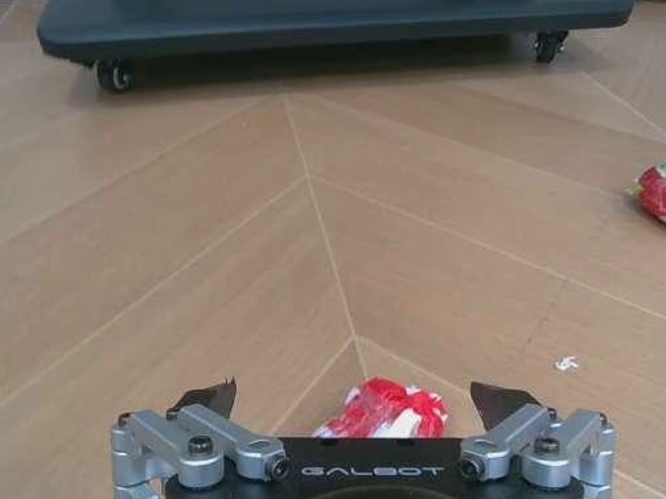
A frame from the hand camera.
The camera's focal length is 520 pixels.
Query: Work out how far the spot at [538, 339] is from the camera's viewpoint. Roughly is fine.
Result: about 35 centimetres
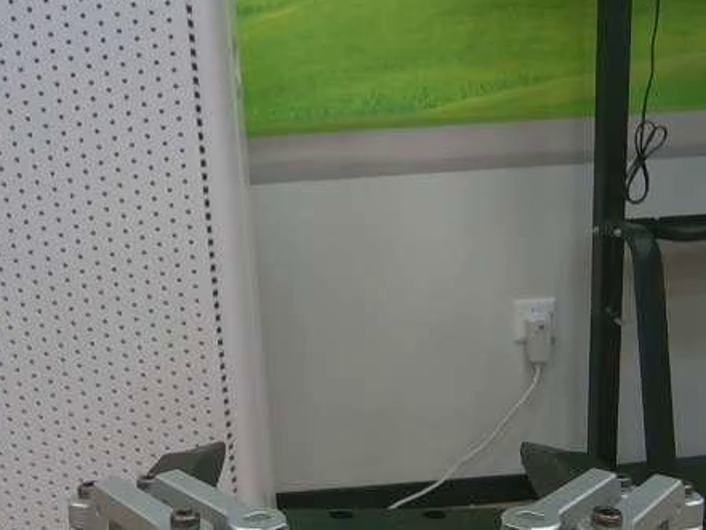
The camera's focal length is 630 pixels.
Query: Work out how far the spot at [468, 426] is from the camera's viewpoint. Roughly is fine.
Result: about 129 centimetres
